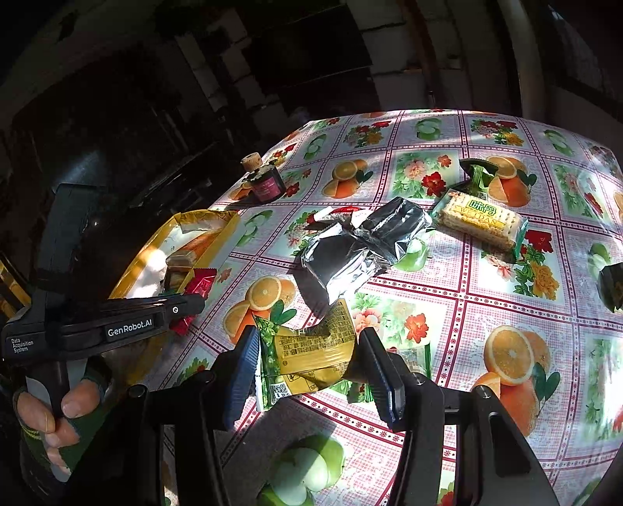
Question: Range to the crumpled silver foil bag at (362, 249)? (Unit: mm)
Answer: approx. 217 millimetres

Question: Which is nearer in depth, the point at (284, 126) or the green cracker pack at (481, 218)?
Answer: the green cracker pack at (481, 218)

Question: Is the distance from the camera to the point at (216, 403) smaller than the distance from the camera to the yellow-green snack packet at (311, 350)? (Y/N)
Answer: Y

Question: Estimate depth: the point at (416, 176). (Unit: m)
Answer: approx. 0.291 metres

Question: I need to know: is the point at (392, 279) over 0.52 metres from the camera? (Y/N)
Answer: N

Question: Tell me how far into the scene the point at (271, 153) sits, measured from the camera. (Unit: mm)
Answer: approx. 603 millimetres

